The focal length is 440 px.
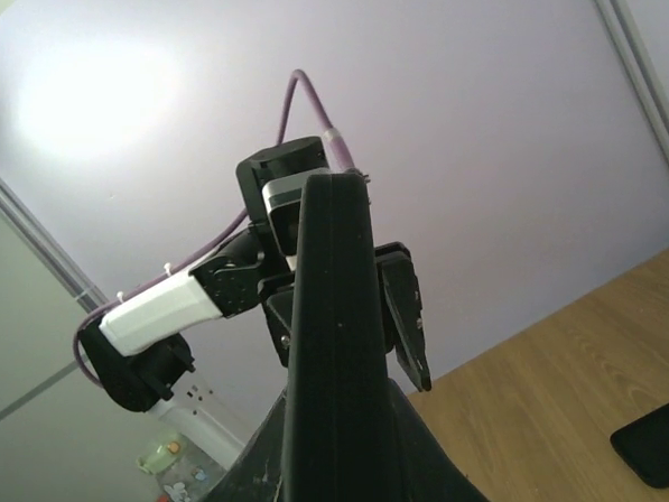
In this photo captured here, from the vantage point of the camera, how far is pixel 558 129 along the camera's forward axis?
74.1 cm

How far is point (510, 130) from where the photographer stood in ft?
2.441

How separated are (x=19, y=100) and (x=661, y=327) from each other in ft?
3.521

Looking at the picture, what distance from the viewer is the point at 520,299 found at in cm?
82.6

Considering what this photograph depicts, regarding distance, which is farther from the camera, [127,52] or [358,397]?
[127,52]

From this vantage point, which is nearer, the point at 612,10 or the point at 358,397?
the point at 358,397

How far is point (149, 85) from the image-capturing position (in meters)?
0.736

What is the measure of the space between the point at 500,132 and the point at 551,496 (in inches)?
21.55

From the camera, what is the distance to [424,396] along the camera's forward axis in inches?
31.32

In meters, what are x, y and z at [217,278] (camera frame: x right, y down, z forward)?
(-0.102, 0.024, 0.386)

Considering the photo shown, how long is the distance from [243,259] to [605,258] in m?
0.719

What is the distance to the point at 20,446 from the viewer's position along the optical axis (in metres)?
0.978

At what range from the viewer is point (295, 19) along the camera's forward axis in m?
0.704

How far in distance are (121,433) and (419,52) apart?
983 millimetres

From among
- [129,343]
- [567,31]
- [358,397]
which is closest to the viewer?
[358,397]

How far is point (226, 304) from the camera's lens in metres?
0.399

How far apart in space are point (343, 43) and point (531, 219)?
17.63 inches

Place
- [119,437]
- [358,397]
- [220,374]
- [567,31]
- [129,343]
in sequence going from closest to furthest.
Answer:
[358,397], [129,343], [567,31], [220,374], [119,437]

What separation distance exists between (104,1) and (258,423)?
2.693 ft

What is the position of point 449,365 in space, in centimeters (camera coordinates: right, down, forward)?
(22.9, 22.8, 86.8)

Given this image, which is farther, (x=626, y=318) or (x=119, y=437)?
(x=119, y=437)

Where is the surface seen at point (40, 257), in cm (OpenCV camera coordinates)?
(-54.8, 1.1, 81.6)

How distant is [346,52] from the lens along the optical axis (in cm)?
71.6
